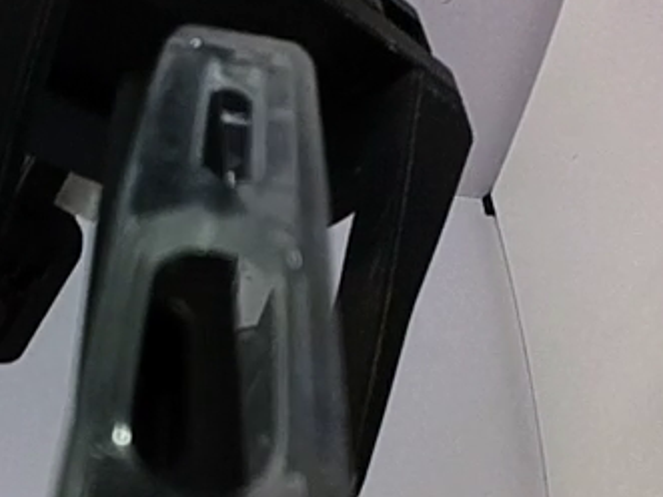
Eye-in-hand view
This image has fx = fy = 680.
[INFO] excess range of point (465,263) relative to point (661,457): 15 in
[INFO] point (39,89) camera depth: 3 in
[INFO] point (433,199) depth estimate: 5 in
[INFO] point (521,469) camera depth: 26 in
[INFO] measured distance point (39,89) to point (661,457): 20 in
